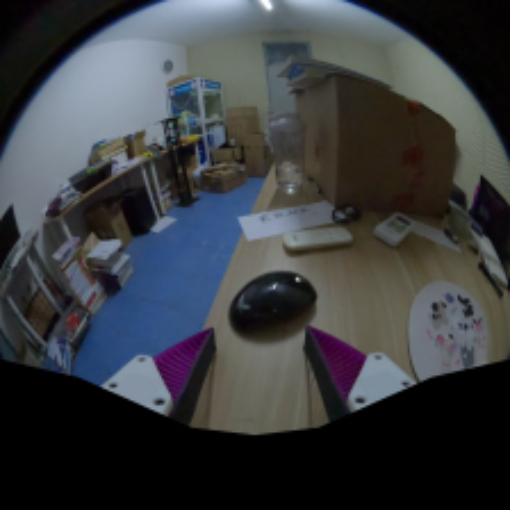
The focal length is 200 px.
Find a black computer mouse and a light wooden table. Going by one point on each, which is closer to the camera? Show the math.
Black computer mouse: at (274, 301), depth ≈ 20.9 cm
Light wooden table: at (365, 285), depth ≈ 24.6 cm
Depths: 20.9 < 24.6
Closer to the camera: black computer mouse
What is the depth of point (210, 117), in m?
2.74
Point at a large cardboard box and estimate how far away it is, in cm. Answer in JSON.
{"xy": [376, 137], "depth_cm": 30.1}
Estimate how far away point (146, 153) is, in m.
1.81
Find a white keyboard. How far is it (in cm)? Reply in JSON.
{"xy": [317, 237], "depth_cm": 32.0}
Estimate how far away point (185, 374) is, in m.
0.08
